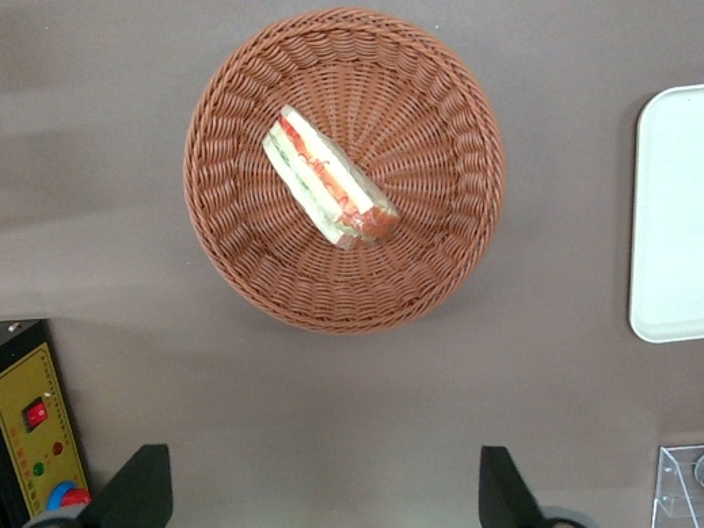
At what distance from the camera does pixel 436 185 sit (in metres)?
0.524

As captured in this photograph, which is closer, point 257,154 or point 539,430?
point 257,154

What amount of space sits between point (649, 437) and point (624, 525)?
13.1 cm

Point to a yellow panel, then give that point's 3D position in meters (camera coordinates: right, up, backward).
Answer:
(12, 426), at (-0.337, -0.162, -0.524)

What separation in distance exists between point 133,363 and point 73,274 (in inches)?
4.60

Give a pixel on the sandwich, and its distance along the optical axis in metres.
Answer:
(327,182), 0.435 metres

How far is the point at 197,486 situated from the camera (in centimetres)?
64.8

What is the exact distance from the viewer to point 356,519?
0.654 metres

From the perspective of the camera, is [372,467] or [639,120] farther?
[372,467]

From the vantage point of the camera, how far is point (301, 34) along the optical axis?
45.5cm

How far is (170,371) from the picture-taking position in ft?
1.985

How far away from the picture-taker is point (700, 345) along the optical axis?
1.879 feet

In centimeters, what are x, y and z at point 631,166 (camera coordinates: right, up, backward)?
(28.1, 9.8, -52.3)

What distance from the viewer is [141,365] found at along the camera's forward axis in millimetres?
605

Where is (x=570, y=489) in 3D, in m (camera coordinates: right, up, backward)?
(0.271, -0.280, -0.631)

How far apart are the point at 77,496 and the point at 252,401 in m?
0.234

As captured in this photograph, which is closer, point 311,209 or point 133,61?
point 311,209

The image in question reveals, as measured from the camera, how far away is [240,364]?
0.600 meters

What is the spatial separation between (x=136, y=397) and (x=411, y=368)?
323mm

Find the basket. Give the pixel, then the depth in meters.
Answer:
(243, 246), 0.532 meters
